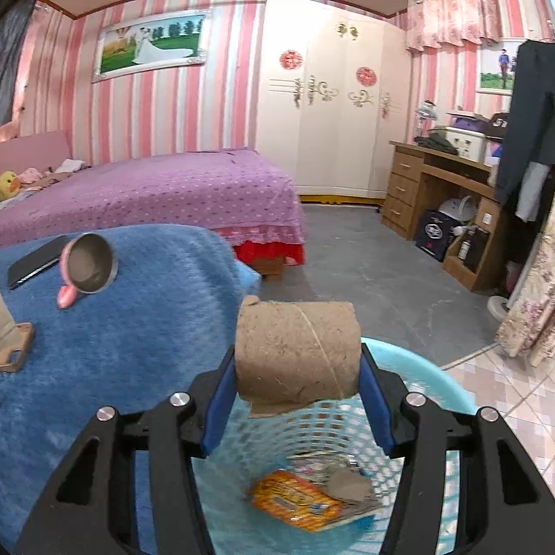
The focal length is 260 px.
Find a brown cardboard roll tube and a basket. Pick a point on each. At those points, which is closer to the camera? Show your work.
Brown cardboard roll tube: pixel (299, 353), depth ≈ 10.6 cm
Basket: pixel (253, 448), depth ≈ 26.1 cm
Compare the depths: 10.6 < 26.1
Closer: brown cardboard roll tube
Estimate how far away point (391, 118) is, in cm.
220.3
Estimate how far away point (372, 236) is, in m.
1.891
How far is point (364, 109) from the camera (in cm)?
210.2
